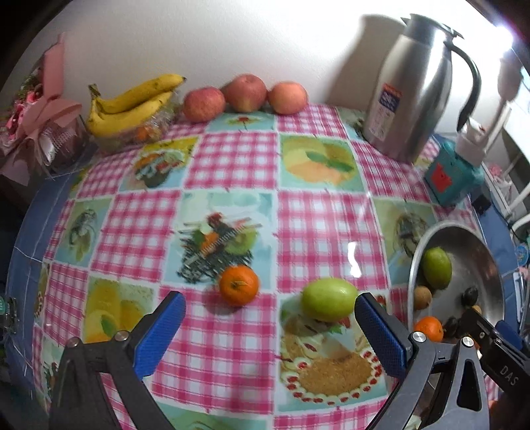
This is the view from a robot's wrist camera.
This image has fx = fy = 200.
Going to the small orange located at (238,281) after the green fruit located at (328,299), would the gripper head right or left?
Left
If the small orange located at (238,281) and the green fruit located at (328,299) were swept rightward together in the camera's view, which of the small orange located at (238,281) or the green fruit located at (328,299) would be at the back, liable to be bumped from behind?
The small orange
